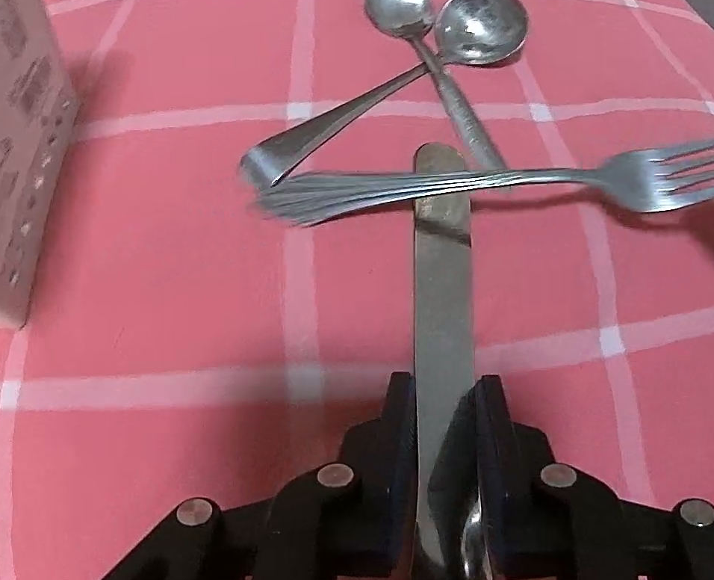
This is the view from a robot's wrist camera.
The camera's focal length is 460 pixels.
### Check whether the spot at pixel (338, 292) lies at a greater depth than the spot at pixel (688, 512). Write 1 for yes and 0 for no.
1

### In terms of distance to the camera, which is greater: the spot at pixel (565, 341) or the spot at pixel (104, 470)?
spot at pixel (565, 341)

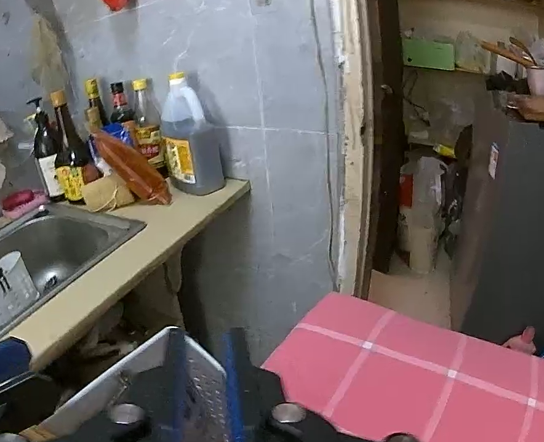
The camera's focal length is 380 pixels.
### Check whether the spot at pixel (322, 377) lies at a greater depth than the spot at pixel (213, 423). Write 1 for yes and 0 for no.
1

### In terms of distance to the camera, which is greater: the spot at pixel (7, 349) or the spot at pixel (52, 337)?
spot at pixel (52, 337)

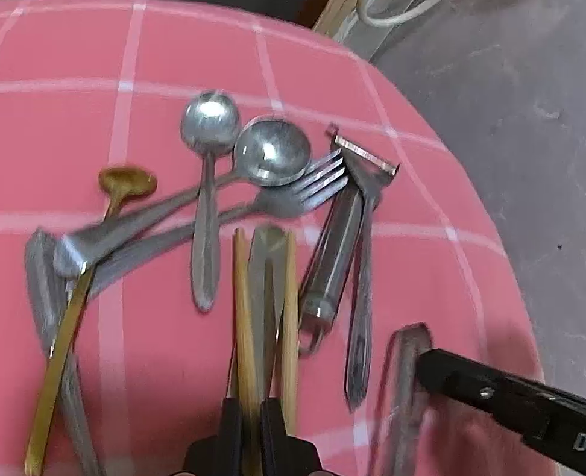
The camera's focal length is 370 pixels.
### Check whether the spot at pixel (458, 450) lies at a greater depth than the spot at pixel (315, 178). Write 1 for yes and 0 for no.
0

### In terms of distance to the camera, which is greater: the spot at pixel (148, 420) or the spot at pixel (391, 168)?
spot at pixel (391, 168)

